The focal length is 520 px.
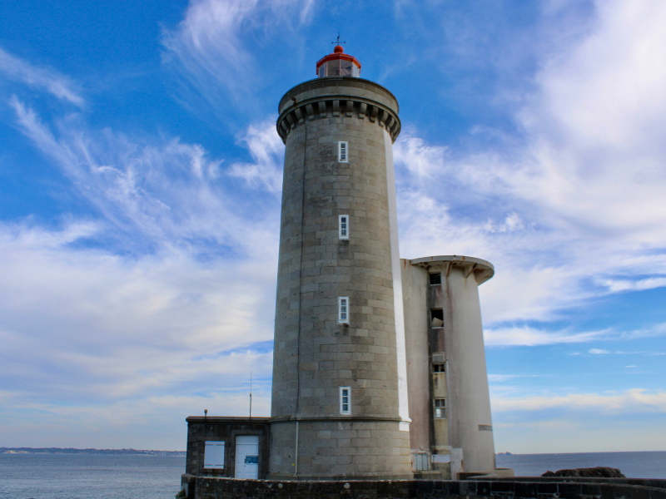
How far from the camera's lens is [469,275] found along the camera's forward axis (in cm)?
2527

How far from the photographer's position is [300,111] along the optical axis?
20312 mm

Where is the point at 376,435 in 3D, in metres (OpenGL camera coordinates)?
(1.40, -5.97, -16.61)

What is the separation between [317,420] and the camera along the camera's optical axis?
1652 cm

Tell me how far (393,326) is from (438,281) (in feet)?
24.2

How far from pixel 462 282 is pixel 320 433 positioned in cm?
1166

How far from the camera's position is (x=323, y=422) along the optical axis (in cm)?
1648

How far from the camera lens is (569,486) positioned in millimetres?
12617

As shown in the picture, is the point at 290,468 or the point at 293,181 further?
the point at 293,181

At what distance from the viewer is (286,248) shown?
1917 centimetres

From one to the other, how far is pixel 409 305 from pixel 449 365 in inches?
125

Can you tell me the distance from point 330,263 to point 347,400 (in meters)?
4.63

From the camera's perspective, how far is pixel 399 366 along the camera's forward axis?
1792 cm

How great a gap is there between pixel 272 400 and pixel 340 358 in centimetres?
328

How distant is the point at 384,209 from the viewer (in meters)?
19.5

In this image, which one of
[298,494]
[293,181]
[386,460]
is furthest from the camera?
[293,181]

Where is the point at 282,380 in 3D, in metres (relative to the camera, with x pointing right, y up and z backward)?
(-1.72, -4.47, -17.64)

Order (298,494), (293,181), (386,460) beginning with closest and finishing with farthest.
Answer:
(298,494) < (386,460) < (293,181)

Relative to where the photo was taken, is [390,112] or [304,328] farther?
[390,112]

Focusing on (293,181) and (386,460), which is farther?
(293,181)

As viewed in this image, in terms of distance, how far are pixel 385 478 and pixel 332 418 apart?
253 centimetres

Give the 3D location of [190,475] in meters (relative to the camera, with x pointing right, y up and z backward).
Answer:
(-5.17, -8.18, -18.73)

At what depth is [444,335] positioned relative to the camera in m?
23.6
